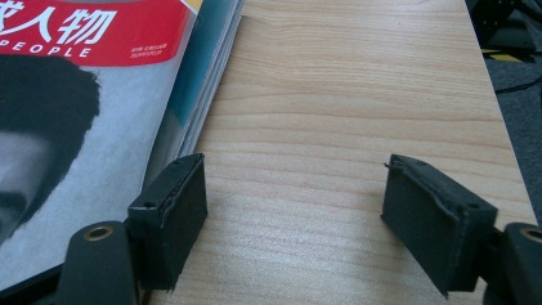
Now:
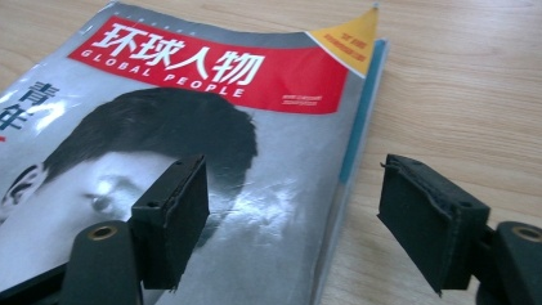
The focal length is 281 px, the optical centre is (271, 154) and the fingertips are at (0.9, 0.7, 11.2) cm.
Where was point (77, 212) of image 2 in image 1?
out of view
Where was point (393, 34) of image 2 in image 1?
out of view
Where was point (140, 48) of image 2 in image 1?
out of view
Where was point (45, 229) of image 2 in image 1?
out of view
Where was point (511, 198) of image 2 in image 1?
[362, 124]
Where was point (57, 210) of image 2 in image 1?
out of view
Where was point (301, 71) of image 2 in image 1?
[151, 21]
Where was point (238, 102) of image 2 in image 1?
[84, 62]
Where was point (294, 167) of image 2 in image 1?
[134, 121]
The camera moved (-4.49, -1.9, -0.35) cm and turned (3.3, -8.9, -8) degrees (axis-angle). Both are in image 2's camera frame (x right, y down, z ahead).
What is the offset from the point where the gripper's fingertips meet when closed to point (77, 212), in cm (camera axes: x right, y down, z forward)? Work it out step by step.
Match in image 1: out of view, so can't triangulate
Estimated depth ≈ 12.5 cm
Right of the camera = (x − centre x) × depth / focal length = (77 − 271) × 12.5 / 281 = -8.6 cm
Down from the camera = (y − centre y) × depth / focal length = (212 − 154) × 12.5 / 281 = 2.6 cm
Offset = (right, down, depth) − fingertips = (-8.6, 2.6, 12.5) − (0.9, 0.7, 11.2) = (-9.5, 1.9, 1.3) cm
Between the fingers? no
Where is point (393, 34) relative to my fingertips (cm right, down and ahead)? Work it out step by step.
Match in image 1: out of view, so can't triangulate
Estimated depth ≈ 19.1 cm
Right of the camera = (x − centre x) × depth / focal length = (393 − 271) × 19.1 / 281 = 8.3 cm
Down from the camera = (y − centre y) × depth / focal length = (34 − 154) × 19.1 / 281 = -8.2 cm
Offset = (right, down, depth) − fingertips = (8.3, -8.2, 19.1) − (0.9, 0.7, 11.2) = (7.4, -8.9, 7.9) cm
Between the fingers? no
